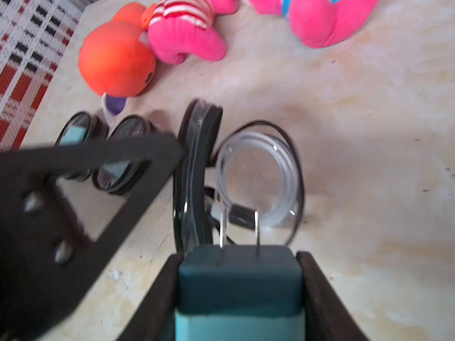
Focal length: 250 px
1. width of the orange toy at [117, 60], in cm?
9.7 centimeters.
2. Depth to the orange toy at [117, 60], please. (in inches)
13.1 inches.
